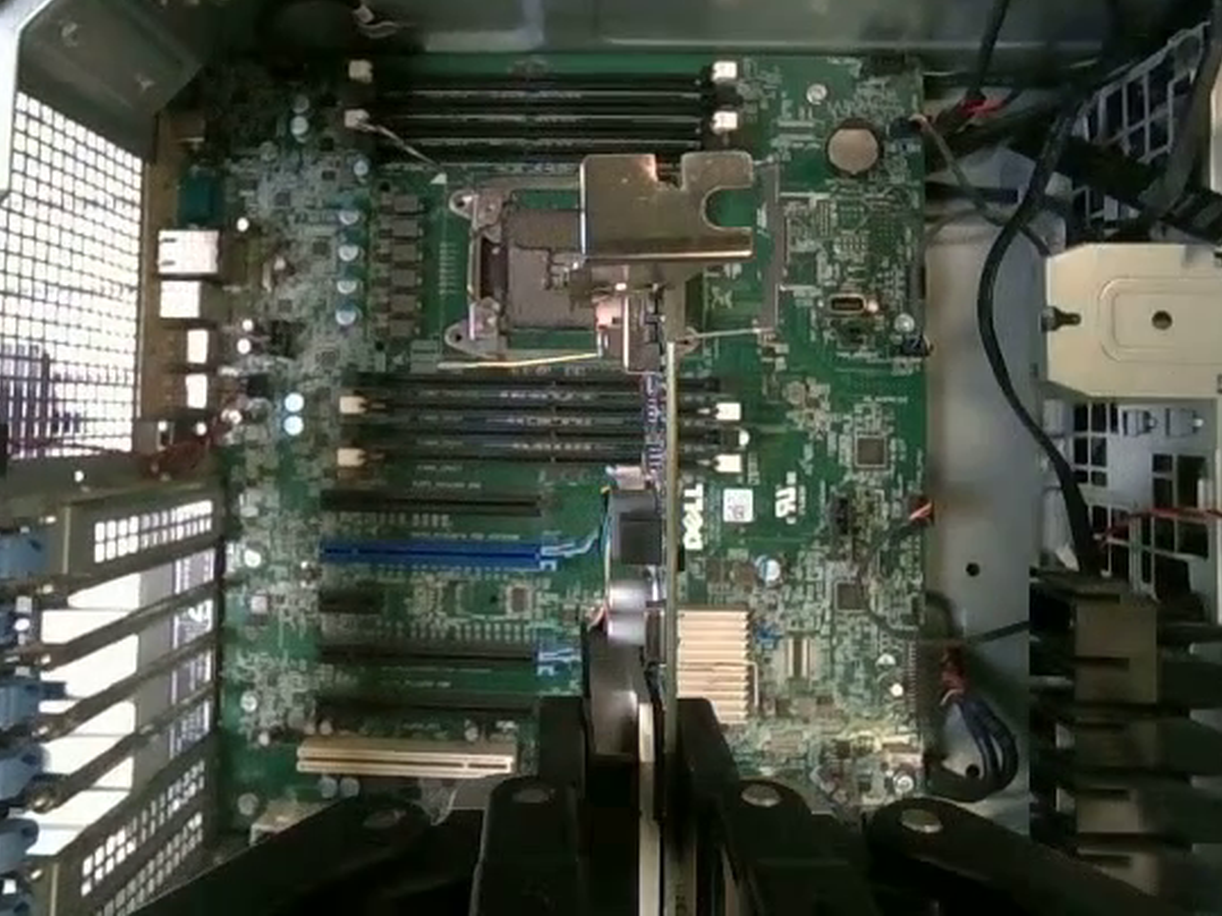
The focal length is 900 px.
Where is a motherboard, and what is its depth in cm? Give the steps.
Position in the image: (438, 400)
Edge pixels: (220, 446), (923, 420)
Size in pixels = sqrt((923 - 220)^2 + (446 - 420)^2) = 703 px
Real size: about 28.6 cm
Depth = focal length * real size / size in pixels = 900 * 28.6 / 703 = 36.6 cm
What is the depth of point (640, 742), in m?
0.12
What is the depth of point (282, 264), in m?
0.36
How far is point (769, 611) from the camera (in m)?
0.36
